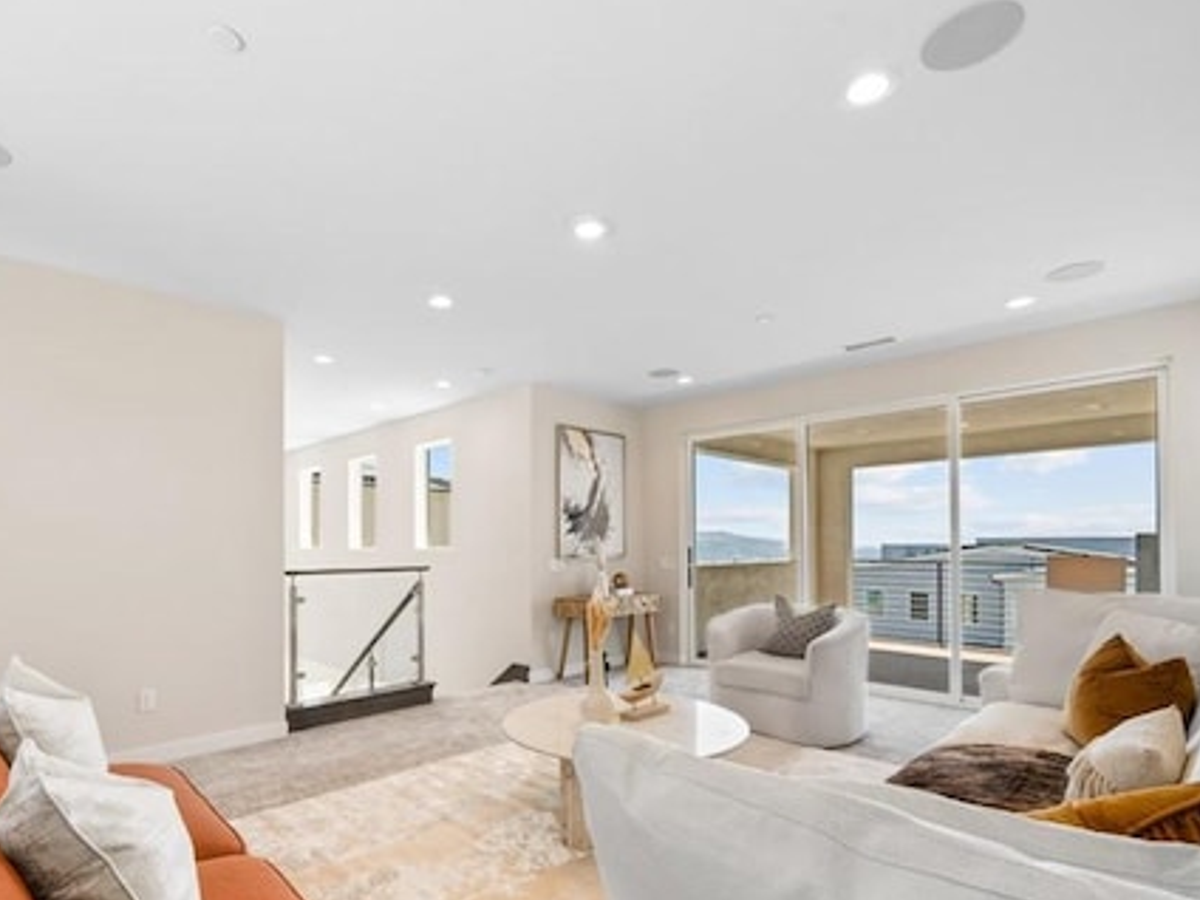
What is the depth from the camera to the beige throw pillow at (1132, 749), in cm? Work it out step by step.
Opposite edges: (1068, 766), (1187, 745)
True span across the line of sight: about 26.2 cm
Span in the image = sqrt((1187 - 1068)^2 + (766 - 745)^2) = 121 px
Focal length: about 660 px
Depth = focal length * true span / span in the image = 660 * 26.2 / 121 = 142.9 cm
